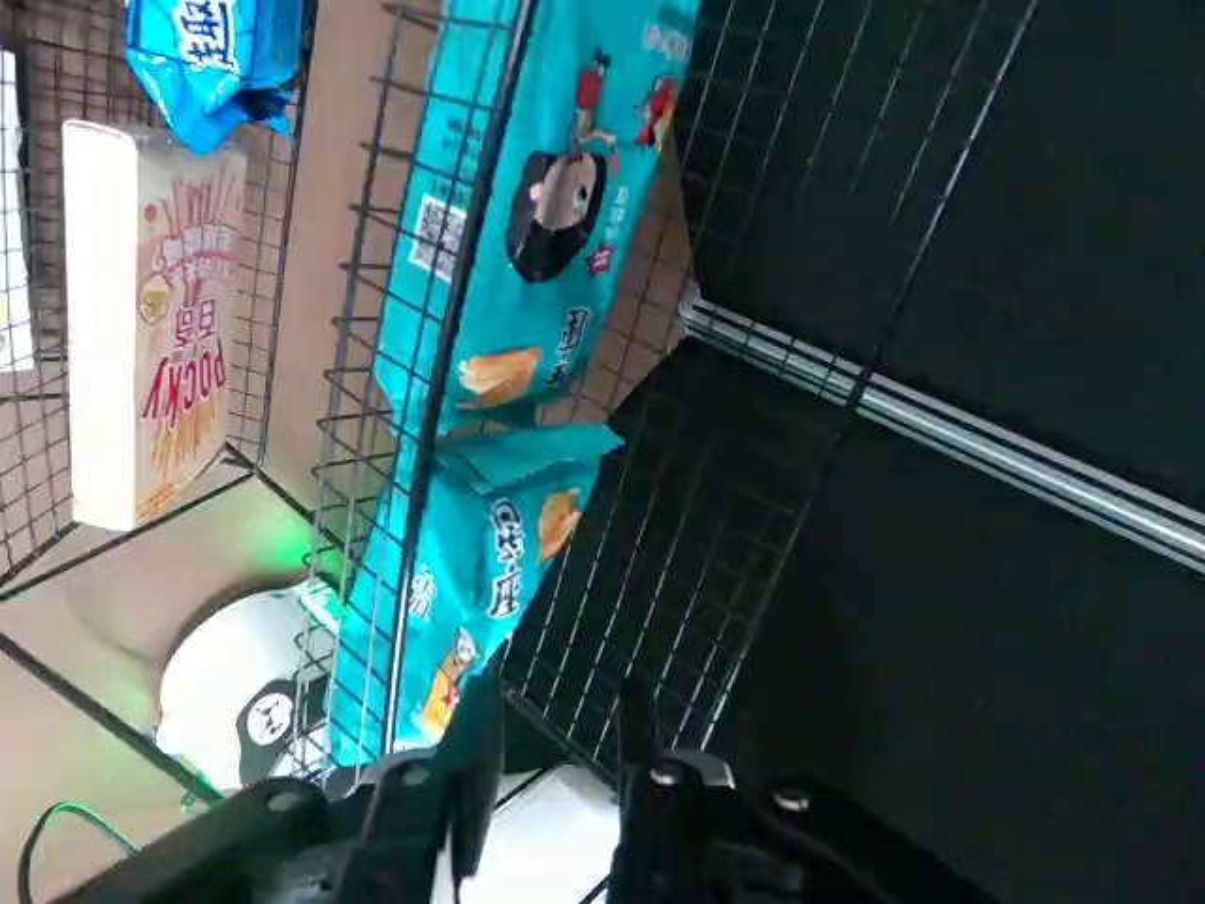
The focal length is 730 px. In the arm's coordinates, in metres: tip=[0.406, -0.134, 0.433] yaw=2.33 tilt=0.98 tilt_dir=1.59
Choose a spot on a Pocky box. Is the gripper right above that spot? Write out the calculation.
Pocky box: pixel (151, 319)
Where the gripper would land: (135, 340)
Offset right in the image ≈ 0.009 m
Offset up in the image ≈ 0.004 m
Image right, in the arm's axes = (cos(yaw), sin(yaw)) = (cos(2.33), sin(2.33)) = (-0.688, 0.725)
Image up, in the arm's axes = (-sin(yaw), cos(yaw)) = (-0.725, -0.688)
Move = offset right · image right + offset up · image up = 0.009 · (-0.688, 0.725) + 0.004 · (-0.725, -0.688) = (-0.009, 0.004) m
New position = tip + move = (0.406, -0.134) + (-0.009, 0.004) = (0.397, -0.130) m
Length of the move = √((-0.009)² + 0.004²) = 0.010 m
Lined up (within 0.02 m)? 0.010 < 0.02, so yes
